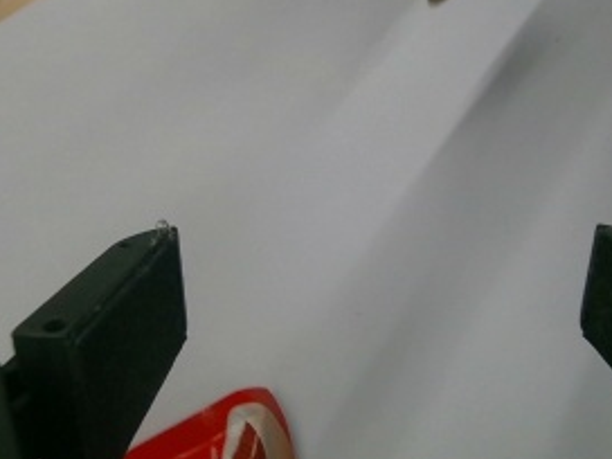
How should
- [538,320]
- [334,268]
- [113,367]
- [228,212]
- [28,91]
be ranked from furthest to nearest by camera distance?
1. [28,91]
2. [228,212]
3. [334,268]
4. [538,320]
5. [113,367]

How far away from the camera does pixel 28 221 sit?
0.250 meters

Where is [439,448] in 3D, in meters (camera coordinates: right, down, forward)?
(0.047, 0.076, 0.168)

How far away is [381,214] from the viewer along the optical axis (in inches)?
8.79

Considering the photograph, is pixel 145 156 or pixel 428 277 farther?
pixel 145 156

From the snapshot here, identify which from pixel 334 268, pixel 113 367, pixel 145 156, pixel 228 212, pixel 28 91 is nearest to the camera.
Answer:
pixel 113 367

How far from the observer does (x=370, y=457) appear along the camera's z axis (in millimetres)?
170

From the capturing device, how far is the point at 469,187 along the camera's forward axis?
0.224m

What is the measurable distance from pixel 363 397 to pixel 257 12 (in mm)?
253

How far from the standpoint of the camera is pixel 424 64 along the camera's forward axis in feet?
0.896

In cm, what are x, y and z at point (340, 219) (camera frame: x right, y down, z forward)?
(1.6, -0.5, 22.5)

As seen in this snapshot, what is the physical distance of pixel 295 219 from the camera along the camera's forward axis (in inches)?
9.01

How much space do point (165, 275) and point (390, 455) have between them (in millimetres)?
120

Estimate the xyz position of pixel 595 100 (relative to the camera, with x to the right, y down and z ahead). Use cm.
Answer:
(15.0, -6.7, 24.3)

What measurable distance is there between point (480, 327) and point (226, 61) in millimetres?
212

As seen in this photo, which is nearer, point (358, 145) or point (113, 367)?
point (113, 367)

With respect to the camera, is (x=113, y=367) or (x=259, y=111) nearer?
(x=113, y=367)

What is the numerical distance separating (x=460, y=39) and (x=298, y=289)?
0.181 metres

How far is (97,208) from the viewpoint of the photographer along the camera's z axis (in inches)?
9.79

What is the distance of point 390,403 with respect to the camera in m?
0.179

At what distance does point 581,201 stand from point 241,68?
0.651 feet

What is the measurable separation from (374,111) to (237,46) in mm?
104

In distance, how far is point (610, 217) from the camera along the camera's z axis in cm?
20.6
